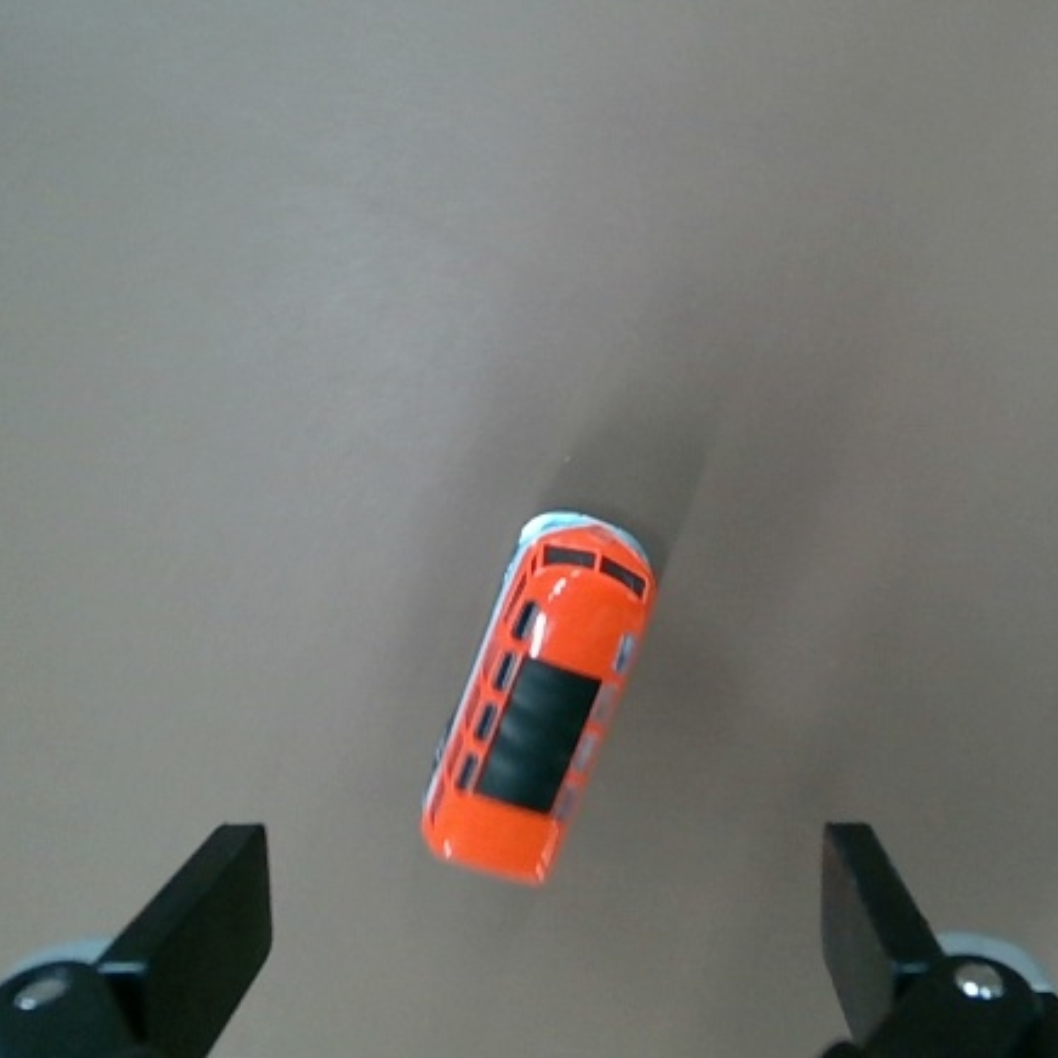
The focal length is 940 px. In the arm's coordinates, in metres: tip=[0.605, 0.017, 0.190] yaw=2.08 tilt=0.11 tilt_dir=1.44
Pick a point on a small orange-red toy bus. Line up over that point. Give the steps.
Small orange-red toy bus: pixel (576, 603)
Spot straight below the gripper: (536, 612)
Gap right in the picture ≈ 0.013 m
Gap up in the picture ≈ 0.002 m
Picture right, in the arm's axes = (cos(yaw), sin(yaw)) = (cos(2.08), sin(2.08)) = (-0.487, 0.873)
Picture up, in the arm's axes = (-sin(yaw), cos(yaw)) = (-0.873, -0.487)
Move = gap right · picture right + gap up · picture up = 0.013 · (-0.487, 0.873) + 0.002 · (-0.873, -0.487) = (-0.008, 0.010) m
Goal = tip + move = (0.605, 0.017) + (-0.008, 0.010) = (0.597, 0.027) m
Distance to move = √((-0.008)² + 0.010²) = 0.013 m
Already lined up (within 0.02 m)? 0.013 < 0.02, so yes
